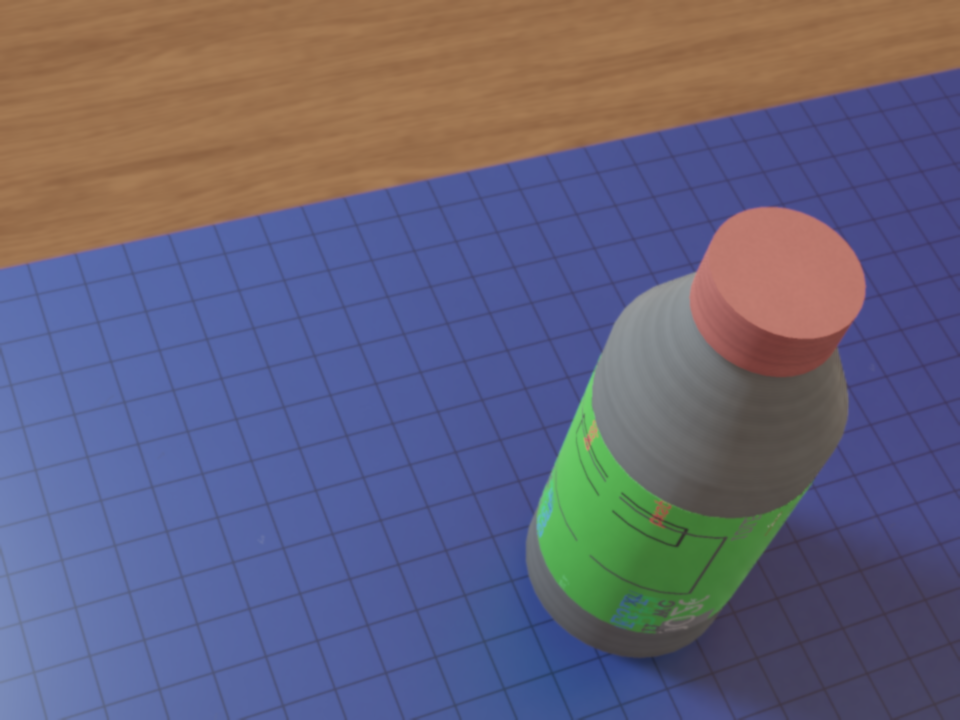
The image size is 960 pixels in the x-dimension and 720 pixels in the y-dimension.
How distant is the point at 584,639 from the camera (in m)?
0.379

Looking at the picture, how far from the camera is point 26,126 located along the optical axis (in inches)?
58.06

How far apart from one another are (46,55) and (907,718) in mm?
1312

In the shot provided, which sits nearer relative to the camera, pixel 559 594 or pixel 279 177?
pixel 559 594

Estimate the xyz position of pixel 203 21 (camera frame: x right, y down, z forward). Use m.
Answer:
(-0.277, -0.339, 1.583)

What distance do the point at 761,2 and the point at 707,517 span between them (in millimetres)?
1501

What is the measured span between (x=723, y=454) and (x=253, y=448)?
5.35 inches

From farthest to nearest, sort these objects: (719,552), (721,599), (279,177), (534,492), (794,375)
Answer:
(279,177)
(534,492)
(721,599)
(719,552)
(794,375)

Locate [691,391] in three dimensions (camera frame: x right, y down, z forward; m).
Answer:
(0.041, 0.006, 0.303)

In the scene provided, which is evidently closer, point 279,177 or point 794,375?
point 794,375

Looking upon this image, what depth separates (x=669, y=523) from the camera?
32.5 centimetres

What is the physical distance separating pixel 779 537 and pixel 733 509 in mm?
94

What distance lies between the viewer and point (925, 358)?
0.445 meters

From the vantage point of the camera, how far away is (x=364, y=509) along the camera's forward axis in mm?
390

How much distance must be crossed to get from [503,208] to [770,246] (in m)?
0.163

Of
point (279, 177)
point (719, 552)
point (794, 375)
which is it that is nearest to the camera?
point (794, 375)

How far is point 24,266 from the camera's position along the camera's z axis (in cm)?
41.2

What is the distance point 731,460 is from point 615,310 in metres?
0.134

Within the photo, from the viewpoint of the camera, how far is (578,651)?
1.243 feet

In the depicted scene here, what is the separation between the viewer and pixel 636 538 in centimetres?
33.5

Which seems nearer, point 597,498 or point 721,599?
point 597,498

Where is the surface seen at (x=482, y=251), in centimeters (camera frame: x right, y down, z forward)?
(0.1, -3.0, 44.0)

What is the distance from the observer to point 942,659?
394 millimetres
